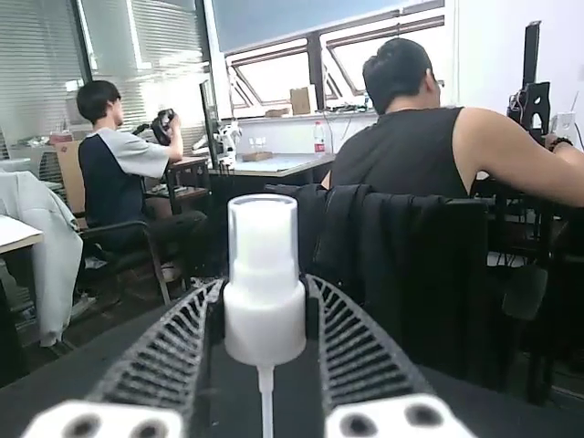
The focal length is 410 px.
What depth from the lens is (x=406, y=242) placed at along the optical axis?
0.72m

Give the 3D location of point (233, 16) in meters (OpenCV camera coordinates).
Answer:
(-0.401, -1.471, 3.096)

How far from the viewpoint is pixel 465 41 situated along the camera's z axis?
215.0 centimetres

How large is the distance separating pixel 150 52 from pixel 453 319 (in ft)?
10.25

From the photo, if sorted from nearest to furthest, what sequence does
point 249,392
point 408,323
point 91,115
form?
point 249,392
point 408,323
point 91,115

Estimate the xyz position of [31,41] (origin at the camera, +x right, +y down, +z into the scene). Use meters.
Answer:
(-1.663, -1.127, 2.698)

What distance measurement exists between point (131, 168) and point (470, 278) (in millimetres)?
1639

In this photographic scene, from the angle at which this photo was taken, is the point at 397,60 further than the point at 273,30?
No

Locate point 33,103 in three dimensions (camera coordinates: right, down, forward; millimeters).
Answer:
(-1672, -732, 2742)

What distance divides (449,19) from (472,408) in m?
2.23

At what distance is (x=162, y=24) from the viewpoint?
321.5cm

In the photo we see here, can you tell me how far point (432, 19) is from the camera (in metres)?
2.33

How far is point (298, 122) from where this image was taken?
2852 millimetres

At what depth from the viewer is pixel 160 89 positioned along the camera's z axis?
326.3cm

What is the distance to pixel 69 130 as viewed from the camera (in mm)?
2890

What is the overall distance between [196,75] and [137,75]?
0.48 meters

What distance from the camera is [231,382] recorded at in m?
0.52

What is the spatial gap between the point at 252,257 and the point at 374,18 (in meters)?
2.76

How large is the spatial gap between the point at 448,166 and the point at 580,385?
986 mm

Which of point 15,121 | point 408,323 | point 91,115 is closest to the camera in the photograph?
point 408,323

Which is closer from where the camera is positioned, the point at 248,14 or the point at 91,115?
the point at 91,115

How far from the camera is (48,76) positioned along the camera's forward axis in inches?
109.49

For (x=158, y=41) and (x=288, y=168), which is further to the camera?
(x=158, y=41)
